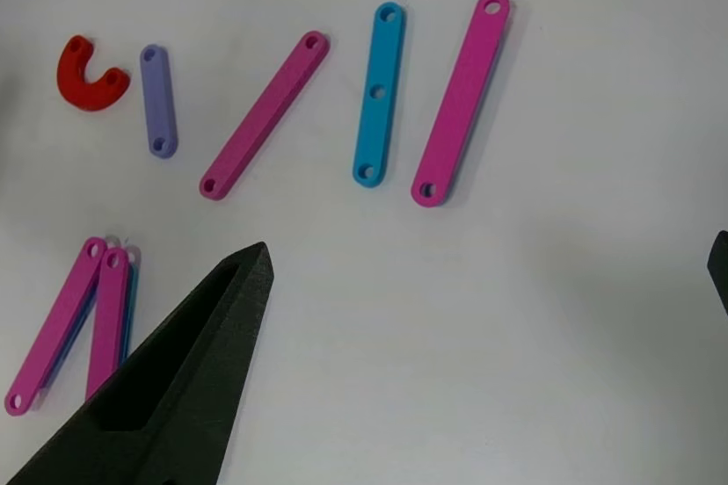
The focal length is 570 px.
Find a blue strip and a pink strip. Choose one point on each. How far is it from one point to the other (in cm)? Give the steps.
Blue strip: pixel (382, 76), depth ≈ 34.5 cm
Pink strip: pixel (312, 48), depth ≈ 36.3 cm
Gap across the image ≈ 5.3 cm
Depth gap = 36.3 - 34.5 = 1.8 cm
Straight-line distance = sqrt(gap across the image^2 + depth gap^2) = sqrt(5.3^2 + 1.8^2) = 5.6 cm
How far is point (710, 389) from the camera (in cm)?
27.0
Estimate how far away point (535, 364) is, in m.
0.30
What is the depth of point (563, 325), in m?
0.29
